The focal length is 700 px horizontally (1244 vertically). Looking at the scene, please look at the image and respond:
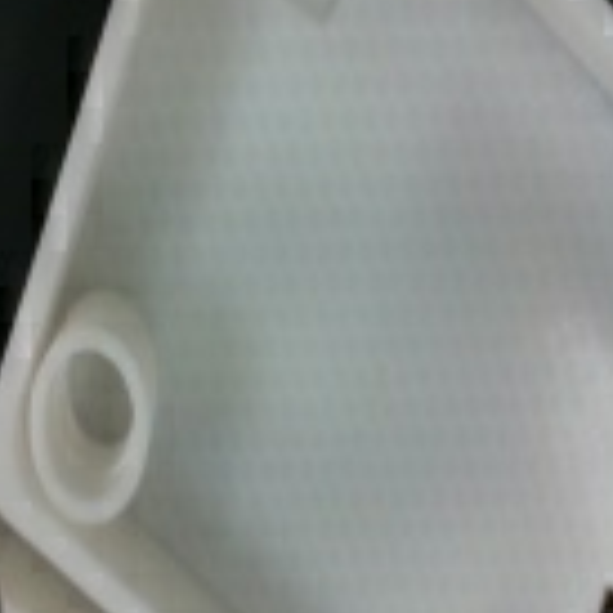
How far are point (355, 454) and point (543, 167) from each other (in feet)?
0.251

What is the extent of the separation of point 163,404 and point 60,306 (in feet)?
0.120

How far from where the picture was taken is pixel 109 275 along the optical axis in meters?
0.214

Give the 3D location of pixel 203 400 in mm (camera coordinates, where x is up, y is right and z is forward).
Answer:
(-17, -33, 223)

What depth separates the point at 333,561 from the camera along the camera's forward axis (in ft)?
0.767

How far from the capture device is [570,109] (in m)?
0.222

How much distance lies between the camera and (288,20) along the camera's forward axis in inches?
8.28

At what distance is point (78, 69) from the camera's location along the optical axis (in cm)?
20.8

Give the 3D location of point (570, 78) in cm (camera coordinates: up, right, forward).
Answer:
(3.9, 8.0, 22.0)

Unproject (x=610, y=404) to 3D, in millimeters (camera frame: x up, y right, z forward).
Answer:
(-18, 97, 235)

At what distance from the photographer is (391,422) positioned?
0.752 feet

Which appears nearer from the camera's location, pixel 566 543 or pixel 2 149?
pixel 2 149

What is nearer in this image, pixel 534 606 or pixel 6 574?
pixel 6 574

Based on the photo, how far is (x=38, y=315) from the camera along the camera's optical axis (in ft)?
0.618

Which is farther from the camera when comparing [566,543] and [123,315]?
[566,543]

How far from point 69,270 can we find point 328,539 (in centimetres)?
9.6

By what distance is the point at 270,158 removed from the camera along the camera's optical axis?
21.5cm

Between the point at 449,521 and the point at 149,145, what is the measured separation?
11.8 cm

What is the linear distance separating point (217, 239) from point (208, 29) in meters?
0.036

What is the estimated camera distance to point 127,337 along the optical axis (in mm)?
199
